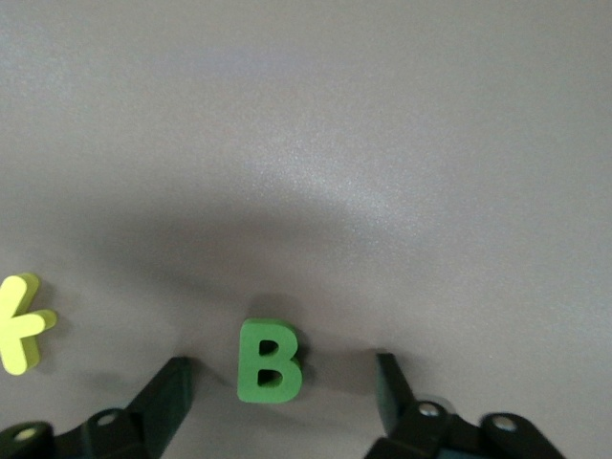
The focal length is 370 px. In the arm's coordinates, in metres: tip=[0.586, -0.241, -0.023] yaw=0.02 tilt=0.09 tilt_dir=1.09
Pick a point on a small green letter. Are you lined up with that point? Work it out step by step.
Small green letter: at (269, 365)
Going straight down, the gripper lands at: (283, 365)
Error right in the picture ≈ -0.005 m
Error up in the picture ≈ 0.010 m
Picture right, in the arm's axes = (cos(yaw), sin(yaw)) = (cos(0.02), sin(0.02)) = (1.000, 0.020)
Picture up, in the arm's axes = (-sin(yaw), cos(yaw)) = (-0.020, 1.000)
Move = error right * picture right + error up * picture up = -0.005 * (1.000, 0.020) + 0.010 * (-0.020, 1.000) = (-0.005, 0.010) m
New position = tip + move = (0.586, -0.241) + (-0.005, 0.010) = (0.581, -0.231) m
Distance to move = sqrt((-0.005)^2 + 0.010^2) = 0.011 m
Lined up (within 0.02 m)? 0.011 < 0.02, so yes
